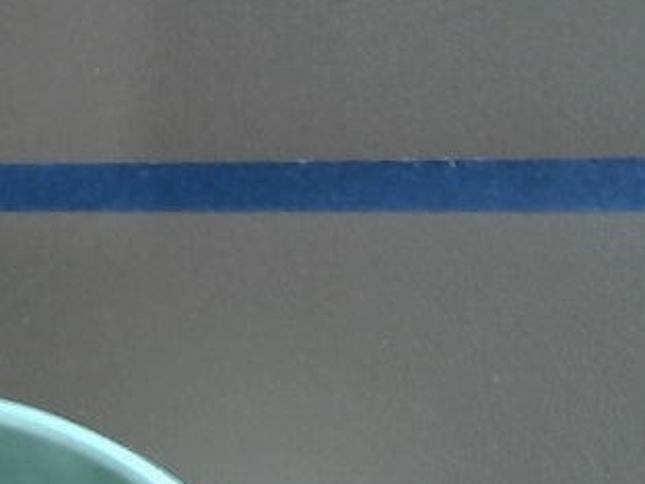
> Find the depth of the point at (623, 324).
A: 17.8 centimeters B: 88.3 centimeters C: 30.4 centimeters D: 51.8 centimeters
A
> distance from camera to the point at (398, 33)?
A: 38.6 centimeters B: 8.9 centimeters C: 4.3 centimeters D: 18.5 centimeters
D
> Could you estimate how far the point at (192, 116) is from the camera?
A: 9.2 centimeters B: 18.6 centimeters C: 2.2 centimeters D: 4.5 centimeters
B
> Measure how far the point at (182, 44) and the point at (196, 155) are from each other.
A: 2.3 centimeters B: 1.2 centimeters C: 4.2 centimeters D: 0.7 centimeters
A
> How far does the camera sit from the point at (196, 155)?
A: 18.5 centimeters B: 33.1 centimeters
A
